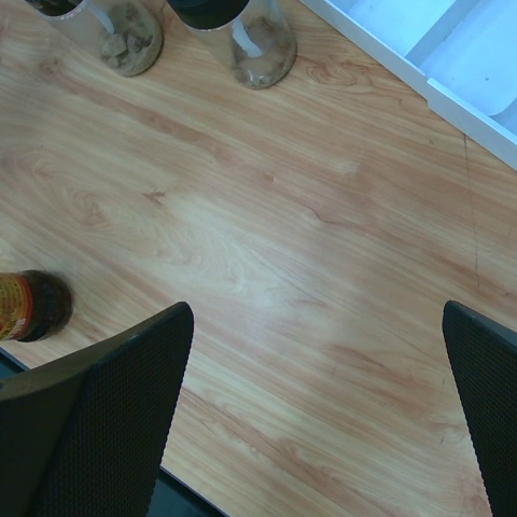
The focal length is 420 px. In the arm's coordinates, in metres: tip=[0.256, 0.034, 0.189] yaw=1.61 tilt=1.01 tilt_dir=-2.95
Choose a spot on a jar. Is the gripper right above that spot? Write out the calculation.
Jar: pixel (248, 37)
Going straight down, the gripper lands at: (375, 312)
Offset right in the image ≈ -0.080 m
Offset up in the image ≈ 0.194 m
Image right, in the arm's axes = (cos(yaw), sin(yaw)) = (cos(1.61), sin(1.61)) = (-0.039, 0.999)
Image up, in the arm's axes = (-sin(yaw), cos(yaw)) = (-0.999, -0.039)
Move = offset right × image right + offset up × image up = -0.080 × (-0.039, 0.999) + 0.194 × (-0.999, -0.039) = (-0.191, -0.087) m
Target = tip + move = (0.256, 0.034) + (-0.191, -0.087) = (0.065, -0.053) m
Length of the move = √((-0.191)² + (-0.087)²) = 0.210 m
Lined up (within 0.02 m)? 0.210 ≥ 0.02, so no
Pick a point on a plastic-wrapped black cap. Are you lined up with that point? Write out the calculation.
Plastic-wrapped black cap: pixel (217, 15)
Going straight down, the gripper lands at: (375, 312)
Offset right in the image ≈ -0.089 m
Offset up in the image ≈ 0.191 m
Image right, in the arm's axes = (cos(yaw), sin(yaw)) = (cos(1.61), sin(1.61)) = (-0.039, 0.999)
Image up, in the arm's axes = (-sin(yaw), cos(yaw)) = (-0.999, -0.039)
Move = offset right × image right + offset up × image up = -0.089 × (-0.039, 0.999) + 0.191 × (-0.999, -0.039) = (-0.187, -0.096) m
Target = tip + move = (0.256, 0.034) + (-0.187, -0.096) = (0.069, -0.062) m
Length of the move = √((-0.187)² + (-0.096)²) = 0.210 m
Lined up (within 0.02 m)? 0.210 ≥ 0.02, so no
